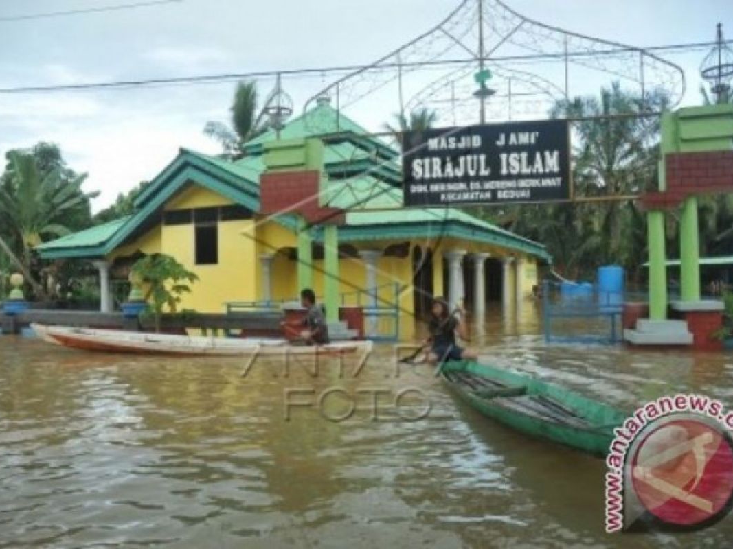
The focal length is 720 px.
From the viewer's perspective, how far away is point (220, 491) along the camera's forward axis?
19.7ft

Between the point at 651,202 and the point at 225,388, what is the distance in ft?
29.6

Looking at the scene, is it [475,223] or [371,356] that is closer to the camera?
[371,356]

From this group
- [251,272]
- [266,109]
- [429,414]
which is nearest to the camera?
[429,414]

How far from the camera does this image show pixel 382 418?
871 centimetres

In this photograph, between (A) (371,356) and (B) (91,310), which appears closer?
(A) (371,356)

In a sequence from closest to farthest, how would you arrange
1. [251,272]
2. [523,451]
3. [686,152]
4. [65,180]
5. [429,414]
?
[523,451] < [429,414] < [686,152] < [251,272] < [65,180]

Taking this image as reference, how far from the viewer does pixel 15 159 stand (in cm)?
2565

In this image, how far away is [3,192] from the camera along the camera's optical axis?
26463 millimetres

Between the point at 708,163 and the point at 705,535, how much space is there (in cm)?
1077

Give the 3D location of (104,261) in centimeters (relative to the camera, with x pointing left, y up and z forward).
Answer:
(809, 39, 2217)

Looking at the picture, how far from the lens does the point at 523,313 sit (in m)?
25.3

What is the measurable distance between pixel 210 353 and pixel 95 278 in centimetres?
1756

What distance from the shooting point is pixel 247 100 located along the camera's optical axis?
1436 inches

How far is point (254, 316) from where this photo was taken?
16609mm

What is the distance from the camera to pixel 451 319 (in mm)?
10824

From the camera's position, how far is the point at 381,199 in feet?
65.5

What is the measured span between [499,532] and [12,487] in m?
4.12

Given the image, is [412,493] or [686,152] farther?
[686,152]

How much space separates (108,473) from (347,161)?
533 inches

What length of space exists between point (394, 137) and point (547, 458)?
1000 cm

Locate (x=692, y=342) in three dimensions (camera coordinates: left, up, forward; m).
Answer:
(-6.42, -1.34, 14.42)

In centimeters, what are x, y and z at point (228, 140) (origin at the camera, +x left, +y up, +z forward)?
(712, 692, 3721)
